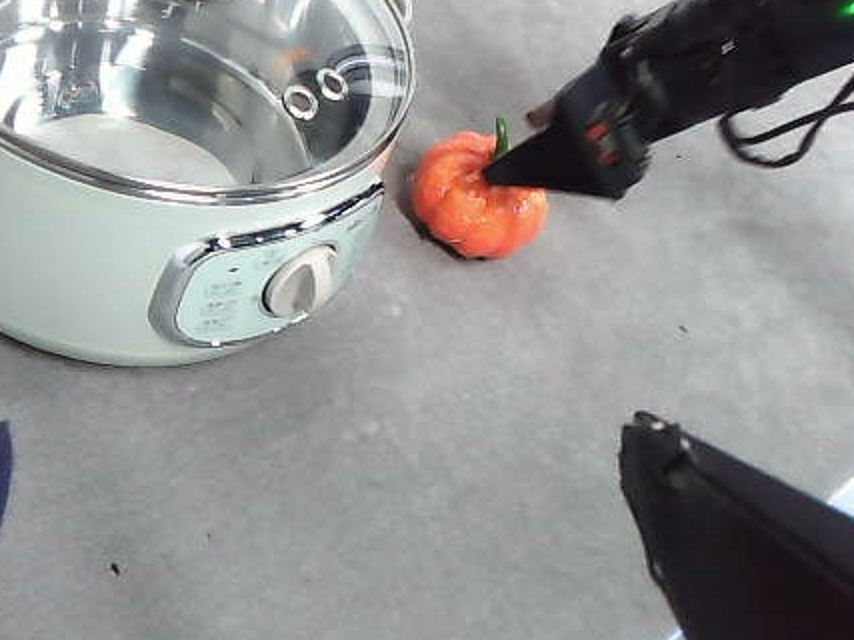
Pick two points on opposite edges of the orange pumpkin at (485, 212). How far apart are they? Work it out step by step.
Actual span ≈ 8.1 cm
Opposite edges: (442, 140), (510, 253)
Apparent span = √((510 − 442)² + (253 − 140)²) = 132 px
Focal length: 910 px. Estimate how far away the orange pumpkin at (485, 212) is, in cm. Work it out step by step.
Distance from the camera = focal length × actual span ÷ apparent span = 910 × 8.1 ÷ 132 = 55.8 cm
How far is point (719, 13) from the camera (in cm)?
42.9
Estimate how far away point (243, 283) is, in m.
0.383
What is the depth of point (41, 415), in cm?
41.8
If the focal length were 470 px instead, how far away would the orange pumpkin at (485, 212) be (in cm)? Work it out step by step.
Distance from the camera = focal length × actual span ÷ apparent span = 470 × 8.1 ÷ 132 = 28.8 cm
